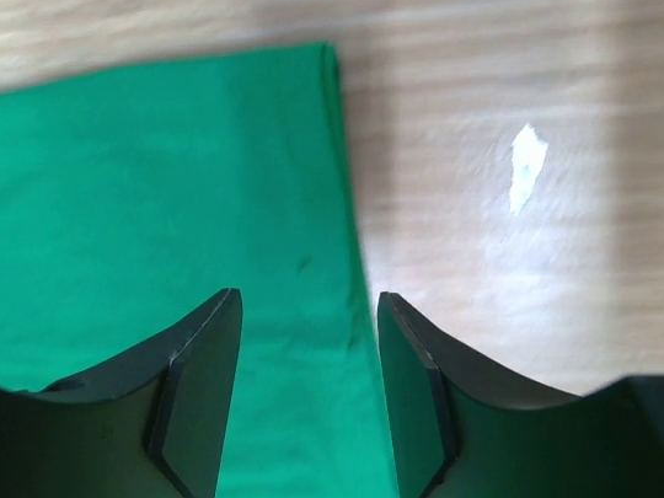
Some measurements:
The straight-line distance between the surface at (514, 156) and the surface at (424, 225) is 3.9 centimetres.
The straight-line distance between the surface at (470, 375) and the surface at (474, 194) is 10.3 centimetres.
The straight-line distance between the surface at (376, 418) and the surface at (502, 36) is 16.0 centimetres.
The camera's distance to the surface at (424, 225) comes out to 18.0 centimetres.
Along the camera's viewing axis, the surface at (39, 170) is 18.8 centimetres out.
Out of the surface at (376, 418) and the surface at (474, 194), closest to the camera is the surface at (474, 194).
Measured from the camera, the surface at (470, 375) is 8.3 centimetres away.
